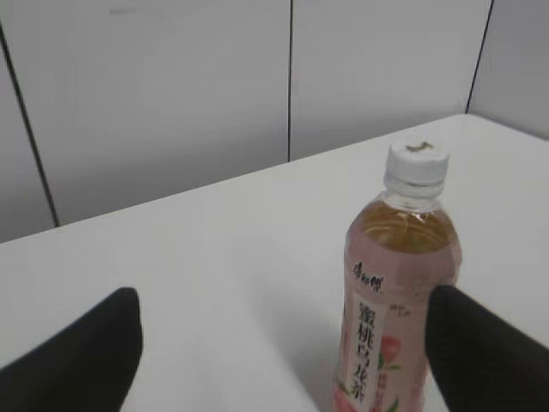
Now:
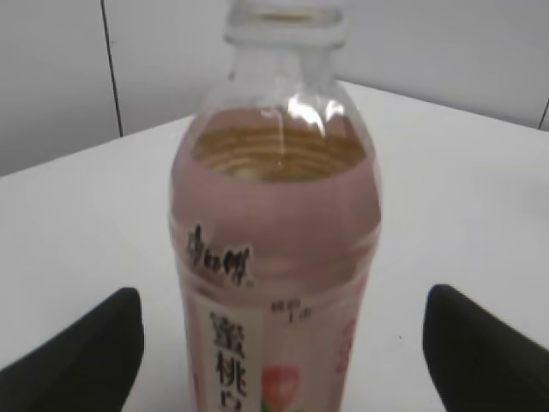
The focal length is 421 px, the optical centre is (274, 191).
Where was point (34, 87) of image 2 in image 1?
[237, 121]
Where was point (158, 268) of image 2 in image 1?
[313, 270]
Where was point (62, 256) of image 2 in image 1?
[251, 249]
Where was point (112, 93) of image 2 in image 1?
[287, 126]
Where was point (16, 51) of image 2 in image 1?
[230, 97]
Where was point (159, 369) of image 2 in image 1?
[311, 336]
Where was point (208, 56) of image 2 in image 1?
[365, 98]
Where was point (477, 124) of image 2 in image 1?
out of view
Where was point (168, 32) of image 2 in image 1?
[336, 80]
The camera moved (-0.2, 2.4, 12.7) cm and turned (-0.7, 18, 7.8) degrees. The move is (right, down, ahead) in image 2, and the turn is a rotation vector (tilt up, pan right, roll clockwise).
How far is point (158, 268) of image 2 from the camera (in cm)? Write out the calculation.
Match in image 1: (313, 270)
Lens distortion: small
Corrected for the turn = (313, 270) rotated by (0.7, -18, -7.8) degrees = (190, 269)
Shift in x = 190 - 158 = 32 px
Pixels from centre = 190 - 274 = -84 px
Depth = (focal length × move right - pixels from centre × move ahead) / shift = (421 × (-0.2) - (-84) × 12.7) / 32 = (-84.2 - (-1066.8)) / 32 = 982.6 / 32 = 30.7 cm
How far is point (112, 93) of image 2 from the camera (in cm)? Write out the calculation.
Match in image 1: (287, 126)
Lens distortion: small
Corrected for the turn = (287, 126) rotated by (0.7, -18, -7.8) degrees = (142, 126)
Shift in y = 126 - 93 = 33 px
Pixels from centre = 126 - 191 = -65 px
Depth = (focal length × move down - pixels from centre × move ahead) / shift = (421 × 2.4 - (-65) × 12.7) / 33 = (1010.4 - (-825.5)) / 33 = 1835.9 / 33 = 55.6 cm
